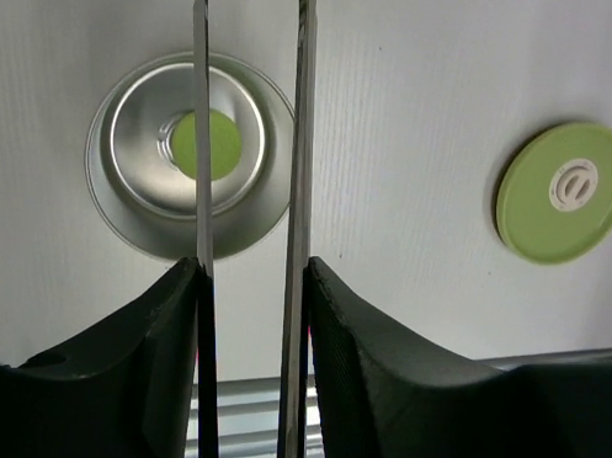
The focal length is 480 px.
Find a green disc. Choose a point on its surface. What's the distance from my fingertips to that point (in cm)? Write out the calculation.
Where the fingertips would meet: pixel (250, 269), depth ≈ 14.9 cm
Green disc: pixel (565, 187), depth ≈ 37.1 cm
Forward = object depth - fingertip depth = 37.1 - 14.9 = 22.2 cm
Right of the fingertips ≈ 24.7 cm
Down from the fingertips ≈ -3.5 cm
Total distance = sqrt(forward^2 + right^2 + down^2) = sqrt(22.2^2 + 24.7^2 + (-3.5)^2) = 33.4 cm
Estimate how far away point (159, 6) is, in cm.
28.3
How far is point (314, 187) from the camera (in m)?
0.341
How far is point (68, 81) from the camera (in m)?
0.287
